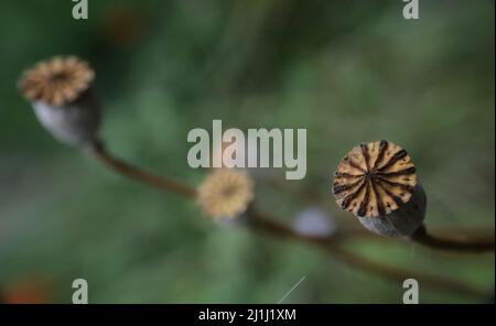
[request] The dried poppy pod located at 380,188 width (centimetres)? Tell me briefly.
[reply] About 1.1 cm.
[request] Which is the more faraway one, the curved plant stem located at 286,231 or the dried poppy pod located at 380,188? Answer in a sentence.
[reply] The curved plant stem is deeper.
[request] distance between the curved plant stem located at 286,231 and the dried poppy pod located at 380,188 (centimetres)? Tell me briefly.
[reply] Approximately 5.5 cm.
